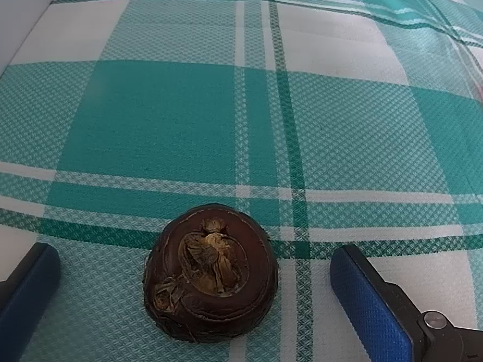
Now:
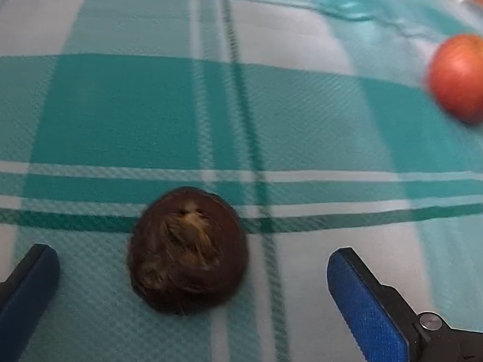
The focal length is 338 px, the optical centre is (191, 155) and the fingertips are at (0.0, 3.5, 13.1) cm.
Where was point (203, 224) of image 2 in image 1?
[225, 247]
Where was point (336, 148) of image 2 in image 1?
[385, 166]
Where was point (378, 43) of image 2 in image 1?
[433, 51]
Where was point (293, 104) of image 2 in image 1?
[341, 115]
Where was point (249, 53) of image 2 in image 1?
[295, 61]
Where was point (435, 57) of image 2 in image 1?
out of view
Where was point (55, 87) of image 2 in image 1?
[89, 93]
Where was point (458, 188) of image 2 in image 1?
out of view
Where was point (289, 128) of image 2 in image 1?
[336, 142]
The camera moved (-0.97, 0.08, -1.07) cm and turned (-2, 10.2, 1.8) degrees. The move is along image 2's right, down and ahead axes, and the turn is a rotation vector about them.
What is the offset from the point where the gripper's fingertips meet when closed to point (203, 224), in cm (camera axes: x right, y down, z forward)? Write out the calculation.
In image 1: (225, 247)
Lens distortion: small
With the camera's turn undone = (225, 247) rotated by (2, -10.2, -1.8) degrees = (167, 234)
Shift in x = 167 − 203 = -36 px
Pixels from centre = 167 − 191 = -24 px
Depth = (focal length × move right − pixels from centre × move ahead) ÷ shift = (338 × (-0.97) − (-24) × (-1.07)) ÷ (-36) = (-327.86 − 25.68) ÷ (-36) = -353.54 ÷ (-36) = 9.8 cm
Right of the camera = (x − centre x) × depth ÷ focal length = (203 − 191) × 9.8 ÷ 338 = 0.3 cm
Down from the camera = (y − centre y) × depth ÷ focal length = (224 − 155) × 9.8 ÷ 338 = 2.0 cm
From the fingertips = (right, down, depth) − fingertips = (0.3, 2.0, 9.8) − (0.0, 3.5, 13.1) = (0.3, -1.5, -3.3) cm
Is that point where the fingertips would close? no
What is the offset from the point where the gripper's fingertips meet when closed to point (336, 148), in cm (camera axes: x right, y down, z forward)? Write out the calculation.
In image 1: (385, 166)
Lens distortion: too large to triangulate
Depth ≈ 15.3 cm
Right of the camera ≈ 7.0 cm
Down from the camera ≈ -0.3 cm
From the fingertips = (right, down, depth) − fingertips = (7.0, -0.3, 15.3) − (0.0, 3.5, 13.1) = (7.0, -3.8, 2.2) cm
Is that point where the fingertips would close? no
